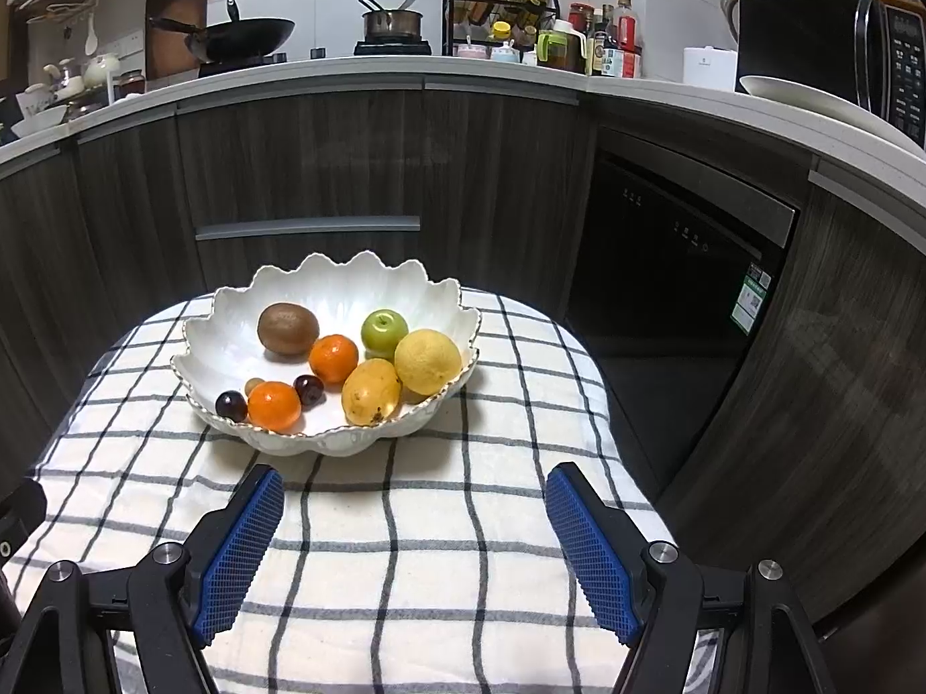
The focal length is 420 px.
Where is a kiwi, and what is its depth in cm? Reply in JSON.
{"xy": [288, 330], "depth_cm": 39.7}
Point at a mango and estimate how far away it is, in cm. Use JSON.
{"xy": [370, 391], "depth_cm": 33.2}
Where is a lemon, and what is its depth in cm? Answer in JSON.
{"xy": [427, 361], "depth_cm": 32.8}
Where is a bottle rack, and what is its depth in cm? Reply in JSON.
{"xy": [501, 9], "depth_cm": 91.5}
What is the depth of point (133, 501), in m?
0.271
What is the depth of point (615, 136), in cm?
69.4
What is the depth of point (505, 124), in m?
0.803
